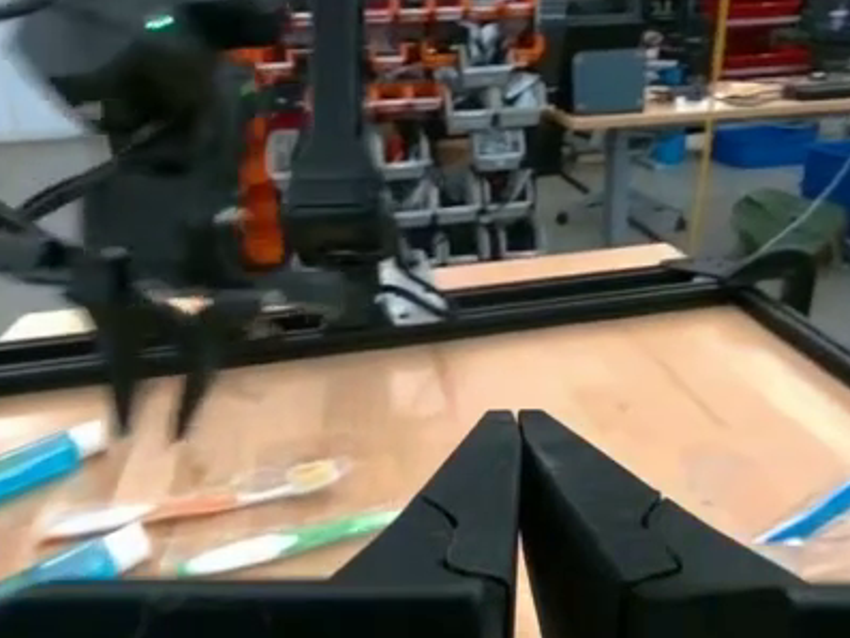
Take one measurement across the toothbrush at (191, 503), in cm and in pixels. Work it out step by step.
Physical span ≈ 18.8 cm
Endpoints: (43, 535), (346, 470)
Span in pixels = √((346 - 43)² + (535 - 470)²) = 310 px
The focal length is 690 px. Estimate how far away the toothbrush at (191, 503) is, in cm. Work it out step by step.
Distance = focal length · physical span / span in pixels = 690 · 18.8 / 310 = 41.8 cm
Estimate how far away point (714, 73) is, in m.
2.348
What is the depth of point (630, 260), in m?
0.759
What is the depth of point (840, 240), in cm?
293.7
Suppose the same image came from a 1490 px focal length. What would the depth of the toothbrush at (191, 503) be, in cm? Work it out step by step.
Distance = focal length · physical span / span in pixels = 1490 · 18.8 / 310 = 90.4 cm
